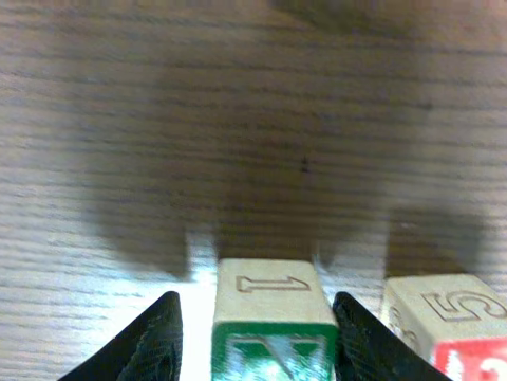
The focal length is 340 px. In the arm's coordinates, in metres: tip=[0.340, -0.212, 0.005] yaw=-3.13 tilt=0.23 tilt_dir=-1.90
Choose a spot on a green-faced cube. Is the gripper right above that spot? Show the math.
Green-faced cube: at (269, 316)
Where the gripper would land: (249, 312)
Error right in the image ≈ 0.003 m
Error up in the image ≈ 0.010 m
Image right, in the arm's axes = (cos(yaw), sin(yaw)) = (cos(-3.13), sin(-3.13)) = (-1.000, -0.012)
Image up, in the arm's axes = (-sin(yaw), cos(yaw)) = (0.012, -1.000)
Move = error right × image right + error up × image up = 0.003 × (-1.000, -0.012) + 0.010 × (0.012, -1.000) = (-0.003, -0.010) m
Goal = tip + move = (0.340, -0.212) + (-0.003, -0.010) = (0.337, -0.222) m
Length of the move = √((-0.003)² + (-0.010)²) = 0.010 m
Lined up (within 0.02 m)? 0.010 < 0.02, so yes
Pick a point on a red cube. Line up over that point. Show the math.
Red cube: at (462, 324)
Where the gripper would land: (249, 312)
Error right in the image ≈ 0.053 m
Error up in the image ≈ 0.002 m
Image right, in the arm's axes = (cos(yaw), sin(yaw)) = (cos(-3.13), sin(-3.13)) = (-1.000, -0.012)
Image up, in the arm's axes = (-sin(yaw), cos(yaw)) = (0.012, -1.000)
Move = error right × image right + error up × image up = 0.053 × (-1.000, -0.012) + 0.002 × (0.012, -1.000) = (-0.053, -0.003) m
Goal = tip + move = (0.340, -0.212) + (-0.053, -0.003) = (0.287, -0.215) m
Length of the move = √((-0.053)² + (-0.003)²) = 0.053 m
Lined up already (within 0.02 m)? 0.053 ≥ 0.02, so no
